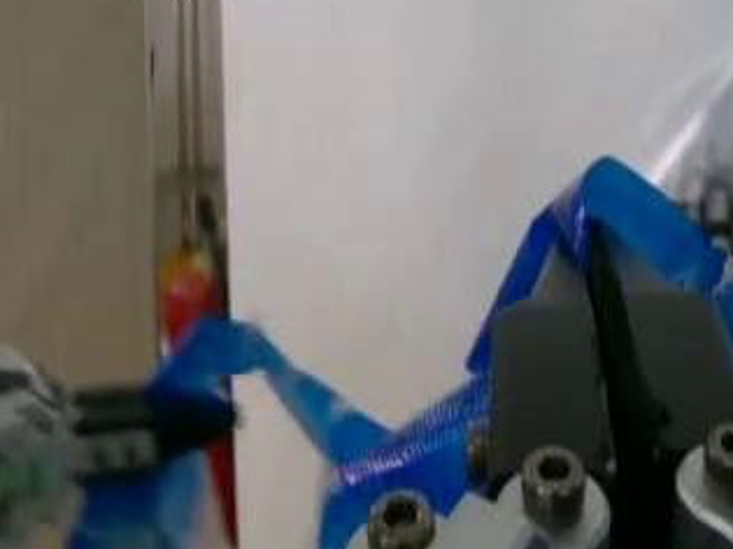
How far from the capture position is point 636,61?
0.54m

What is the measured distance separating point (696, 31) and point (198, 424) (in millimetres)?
394

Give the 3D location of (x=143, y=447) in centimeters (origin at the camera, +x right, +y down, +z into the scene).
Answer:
(-8.2, 4.9, 30.5)

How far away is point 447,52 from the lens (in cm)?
70.9

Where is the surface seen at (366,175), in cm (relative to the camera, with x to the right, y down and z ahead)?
(0.4, -7.9, 81.6)

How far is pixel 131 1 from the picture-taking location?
7.974 ft

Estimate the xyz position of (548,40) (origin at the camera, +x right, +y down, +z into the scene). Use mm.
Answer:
(152, -147, 612)

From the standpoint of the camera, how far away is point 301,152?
36.08 inches

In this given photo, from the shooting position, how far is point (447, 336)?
725mm

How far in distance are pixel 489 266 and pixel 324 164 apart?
10.71 inches

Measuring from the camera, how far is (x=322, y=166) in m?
0.88

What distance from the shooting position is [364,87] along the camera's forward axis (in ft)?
2.67

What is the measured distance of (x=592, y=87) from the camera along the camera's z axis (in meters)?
0.58

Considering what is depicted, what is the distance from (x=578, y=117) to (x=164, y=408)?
397 millimetres

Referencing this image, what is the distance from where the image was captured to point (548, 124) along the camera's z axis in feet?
2.02
